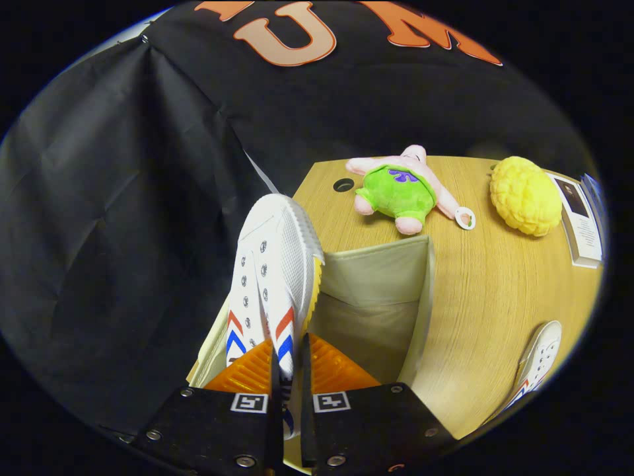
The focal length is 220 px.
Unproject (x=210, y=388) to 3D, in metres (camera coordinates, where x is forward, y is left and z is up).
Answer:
(0.065, 0.045, -0.078)

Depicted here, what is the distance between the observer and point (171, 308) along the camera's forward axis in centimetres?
60.7

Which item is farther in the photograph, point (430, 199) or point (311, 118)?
point (311, 118)

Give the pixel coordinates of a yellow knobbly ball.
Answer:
(524, 194)

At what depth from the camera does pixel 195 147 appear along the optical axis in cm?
66.0

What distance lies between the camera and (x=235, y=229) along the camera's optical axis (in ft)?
2.777

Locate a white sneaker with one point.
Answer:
(273,264)

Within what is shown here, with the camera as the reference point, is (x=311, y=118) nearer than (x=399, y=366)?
No

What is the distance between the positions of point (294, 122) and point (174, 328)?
982 millimetres

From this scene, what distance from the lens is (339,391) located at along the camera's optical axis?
0.232 ft

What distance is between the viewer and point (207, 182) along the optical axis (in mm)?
735

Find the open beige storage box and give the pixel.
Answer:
(424,297)

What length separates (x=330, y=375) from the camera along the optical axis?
8.4cm

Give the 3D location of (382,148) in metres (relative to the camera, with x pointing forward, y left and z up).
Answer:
(0.662, -0.232, 0.350)

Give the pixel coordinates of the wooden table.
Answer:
(489, 303)

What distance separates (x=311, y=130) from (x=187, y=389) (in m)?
0.833

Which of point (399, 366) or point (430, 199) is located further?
point (430, 199)

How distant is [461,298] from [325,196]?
413 mm

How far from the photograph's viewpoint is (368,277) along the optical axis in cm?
24.0

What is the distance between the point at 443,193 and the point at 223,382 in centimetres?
44.7

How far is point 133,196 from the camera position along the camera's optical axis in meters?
0.506
